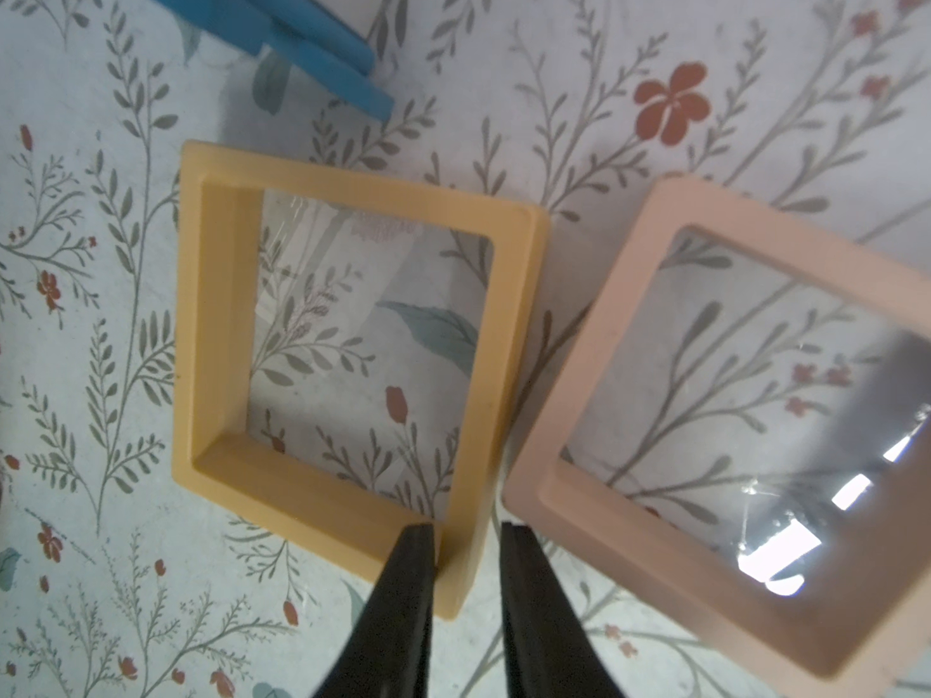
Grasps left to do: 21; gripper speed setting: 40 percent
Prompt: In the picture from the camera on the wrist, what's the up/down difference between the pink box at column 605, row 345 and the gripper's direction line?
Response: Up: 0.048 m

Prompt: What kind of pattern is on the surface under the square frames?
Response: It has a pattern of leafy sprigs and small red flowers on a pale background.

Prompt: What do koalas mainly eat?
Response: Eucalyptus leaves

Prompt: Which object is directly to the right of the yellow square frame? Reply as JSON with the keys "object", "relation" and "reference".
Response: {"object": "pink square frame", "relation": "right of", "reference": "yellow square frame"}

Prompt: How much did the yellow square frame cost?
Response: Can't tell from the photo.

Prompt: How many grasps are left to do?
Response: There are 21 grasps left to do.

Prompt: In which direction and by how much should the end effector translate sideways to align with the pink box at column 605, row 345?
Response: Right: 0.025 m

